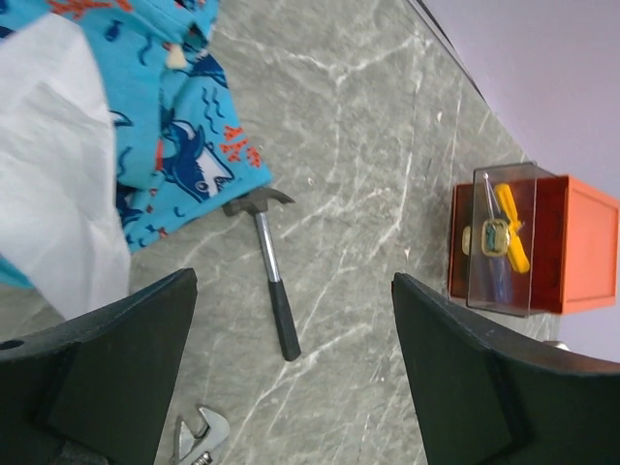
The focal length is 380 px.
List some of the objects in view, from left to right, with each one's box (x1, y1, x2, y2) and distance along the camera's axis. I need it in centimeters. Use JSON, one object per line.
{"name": "blue shark print cloth", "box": [0, 0, 271, 252], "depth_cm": 29.1}
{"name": "white cloth", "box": [0, 15, 130, 319], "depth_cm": 20.6}
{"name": "silver adjustable wrench", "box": [172, 406, 230, 465], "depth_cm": 30.3}
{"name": "hammer with black handle", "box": [223, 188, 301, 361], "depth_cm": 32.6}
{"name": "orange box", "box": [449, 175, 620, 314], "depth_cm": 44.6}
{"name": "yellow handled tool", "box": [494, 183, 530, 274], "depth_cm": 38.9}

